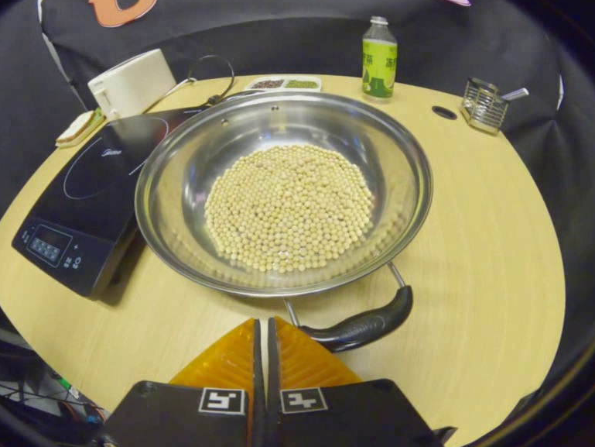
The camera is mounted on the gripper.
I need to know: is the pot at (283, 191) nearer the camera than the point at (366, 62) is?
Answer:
yes
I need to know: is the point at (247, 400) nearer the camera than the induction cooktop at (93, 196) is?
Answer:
yes
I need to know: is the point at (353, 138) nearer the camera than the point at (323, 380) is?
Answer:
no
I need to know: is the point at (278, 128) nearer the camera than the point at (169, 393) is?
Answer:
no
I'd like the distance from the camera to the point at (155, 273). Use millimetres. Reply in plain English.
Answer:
It's about 227 millimetres away.
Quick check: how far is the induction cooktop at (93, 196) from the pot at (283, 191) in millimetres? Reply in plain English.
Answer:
About 240 millimetres apart.
